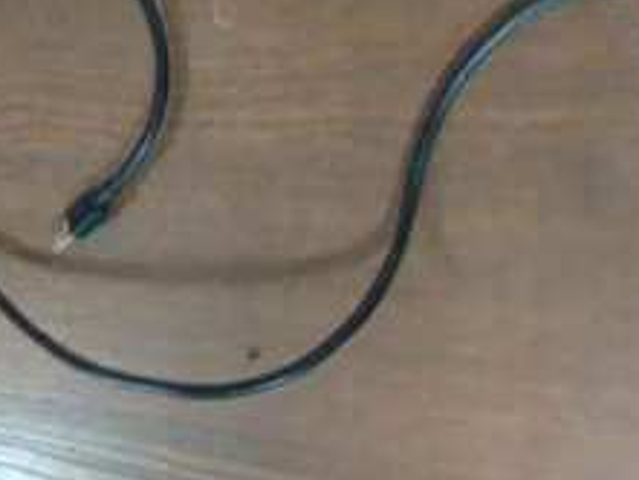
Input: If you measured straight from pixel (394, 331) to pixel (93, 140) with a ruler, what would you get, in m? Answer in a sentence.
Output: The distance separating pixel (394, 331) and pixel (93, 140) is roughly 0.153 m.
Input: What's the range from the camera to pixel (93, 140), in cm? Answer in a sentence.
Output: The camera is separated from pixel (93, 140) by 40.4 cm.
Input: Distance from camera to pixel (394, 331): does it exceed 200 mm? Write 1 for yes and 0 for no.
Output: 1
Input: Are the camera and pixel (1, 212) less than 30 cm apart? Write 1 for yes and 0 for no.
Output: 0
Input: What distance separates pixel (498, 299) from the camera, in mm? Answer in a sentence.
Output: Pixel (498, 299) appears at a camera distance of 357 mm.
